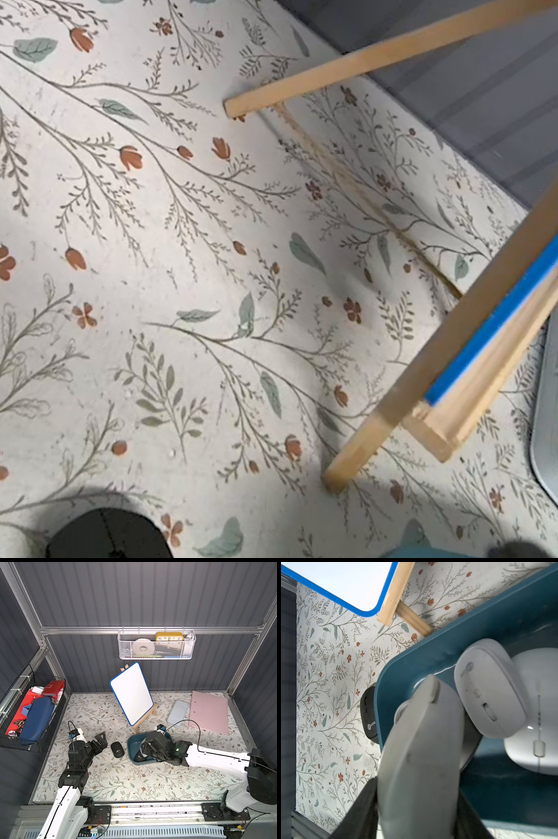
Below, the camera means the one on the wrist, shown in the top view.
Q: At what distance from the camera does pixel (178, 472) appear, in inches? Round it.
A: 12 in
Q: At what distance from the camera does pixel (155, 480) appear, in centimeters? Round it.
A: 29 cm
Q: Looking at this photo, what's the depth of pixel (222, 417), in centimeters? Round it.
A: 33 cm
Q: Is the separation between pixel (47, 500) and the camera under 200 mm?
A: nope
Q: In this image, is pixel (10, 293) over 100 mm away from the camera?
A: yep
